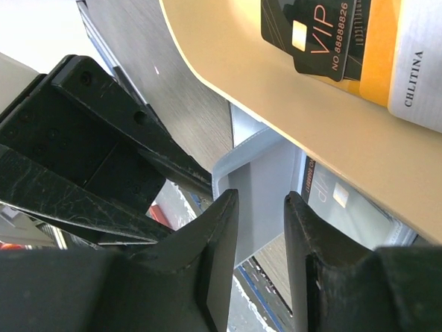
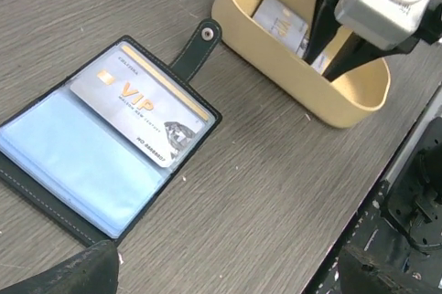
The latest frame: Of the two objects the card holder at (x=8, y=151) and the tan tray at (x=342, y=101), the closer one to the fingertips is the card holder.
